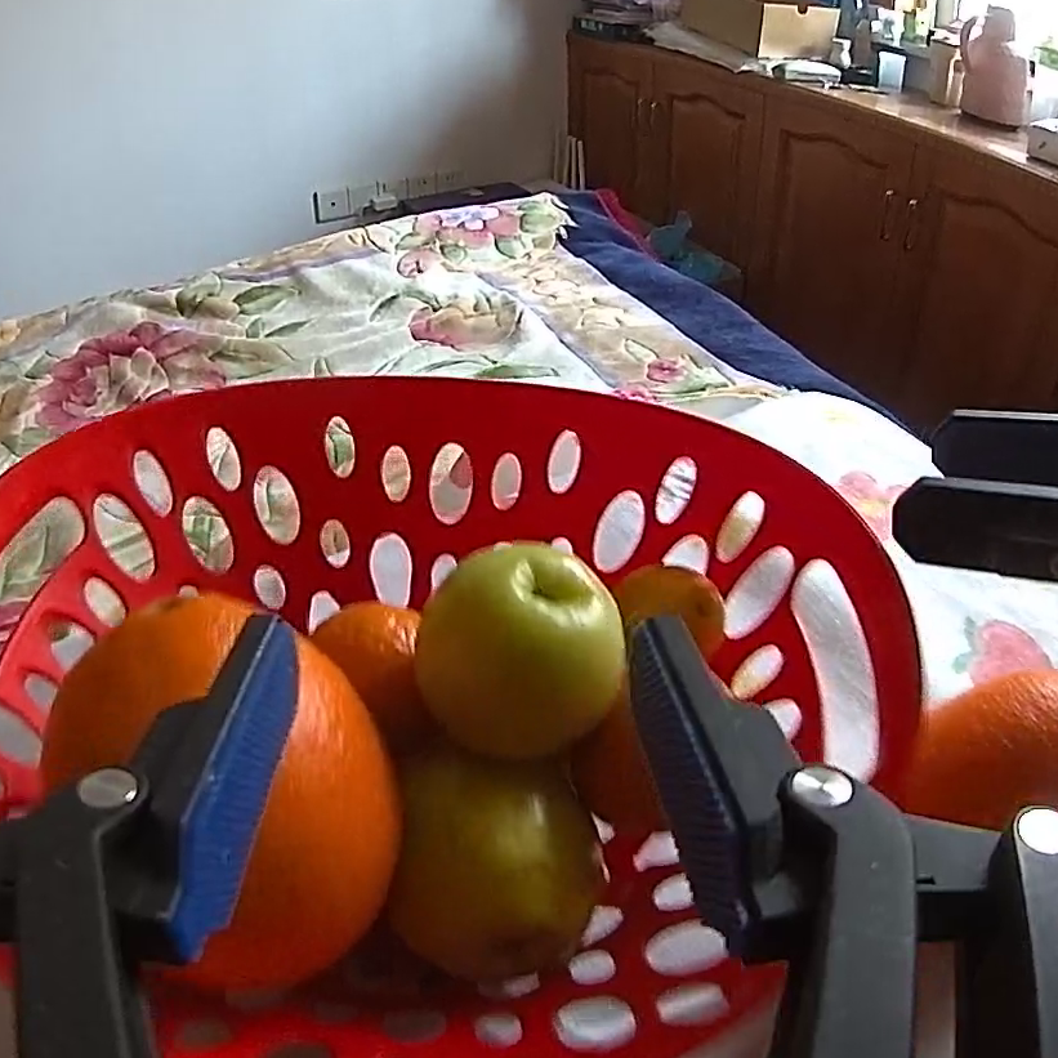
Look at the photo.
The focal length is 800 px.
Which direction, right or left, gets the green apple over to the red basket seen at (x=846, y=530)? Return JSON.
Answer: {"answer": "right"}
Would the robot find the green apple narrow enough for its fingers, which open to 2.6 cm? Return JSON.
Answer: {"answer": false}
